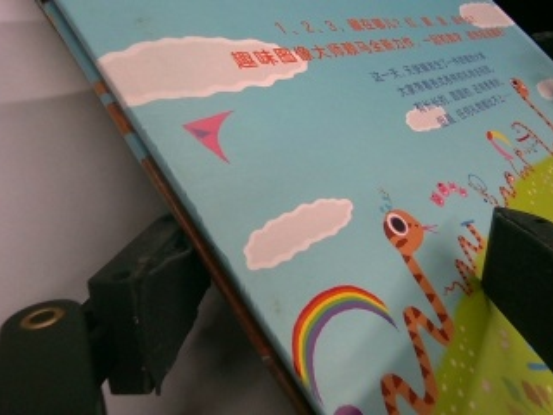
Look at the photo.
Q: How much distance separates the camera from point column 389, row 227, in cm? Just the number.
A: 8.9
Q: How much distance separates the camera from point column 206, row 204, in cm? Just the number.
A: 7.5
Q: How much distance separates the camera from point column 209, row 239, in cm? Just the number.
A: 7.3
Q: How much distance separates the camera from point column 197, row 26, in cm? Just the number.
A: 10.0
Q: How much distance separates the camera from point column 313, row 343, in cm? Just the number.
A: 6.9
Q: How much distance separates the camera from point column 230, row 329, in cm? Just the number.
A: 11.6
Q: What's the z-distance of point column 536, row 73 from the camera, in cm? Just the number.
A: 20.0
